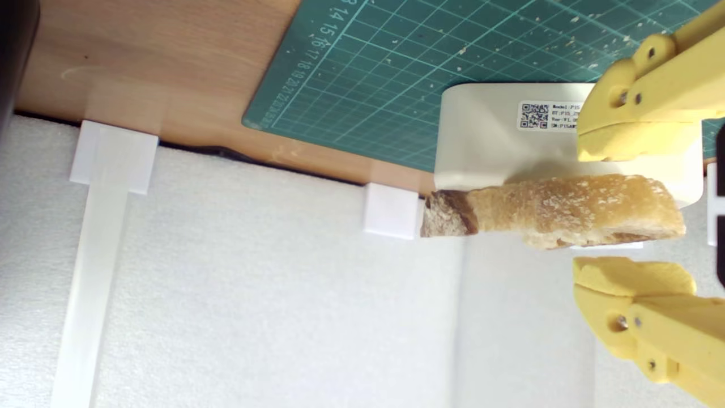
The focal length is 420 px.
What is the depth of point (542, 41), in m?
0.20
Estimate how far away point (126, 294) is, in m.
0.45
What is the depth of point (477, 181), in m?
0.24
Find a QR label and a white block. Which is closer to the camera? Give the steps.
QR label: pixel (545, 115), depth: about 23.2 cm
White block: pixel (391, 203), depth: about 56.8 cm
Depths: 23.2 < 56.8
Closer: QR label
